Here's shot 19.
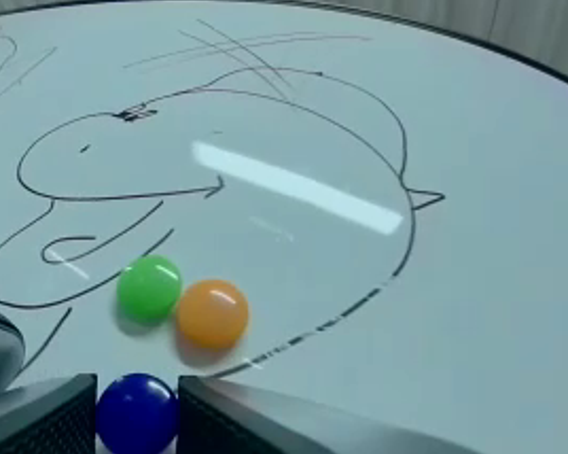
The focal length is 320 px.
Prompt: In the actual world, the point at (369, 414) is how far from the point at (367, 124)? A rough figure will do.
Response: 7 in

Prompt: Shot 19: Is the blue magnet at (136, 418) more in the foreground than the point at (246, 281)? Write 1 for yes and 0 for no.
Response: 1

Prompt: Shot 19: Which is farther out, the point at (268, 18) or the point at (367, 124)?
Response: the point at (268, 18)

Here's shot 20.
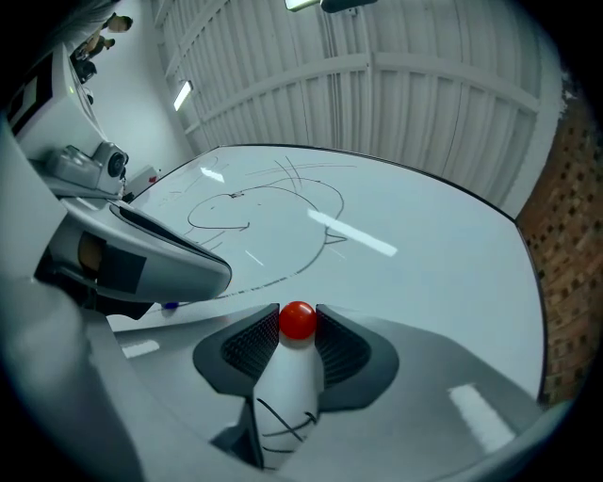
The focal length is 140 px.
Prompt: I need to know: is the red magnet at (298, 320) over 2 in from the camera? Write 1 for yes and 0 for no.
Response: 1

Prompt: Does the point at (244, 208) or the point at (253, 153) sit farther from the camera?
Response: the point at (253, 153)

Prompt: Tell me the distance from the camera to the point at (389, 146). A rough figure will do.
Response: 42 in

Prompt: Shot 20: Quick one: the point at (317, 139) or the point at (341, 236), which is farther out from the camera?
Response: the point at (317, 139)

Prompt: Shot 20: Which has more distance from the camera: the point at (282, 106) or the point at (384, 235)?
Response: the point at (282, 106)

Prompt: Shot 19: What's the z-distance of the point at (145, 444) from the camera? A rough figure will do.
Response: 3 in

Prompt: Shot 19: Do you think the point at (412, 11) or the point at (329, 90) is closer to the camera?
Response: the point at (329, 90)

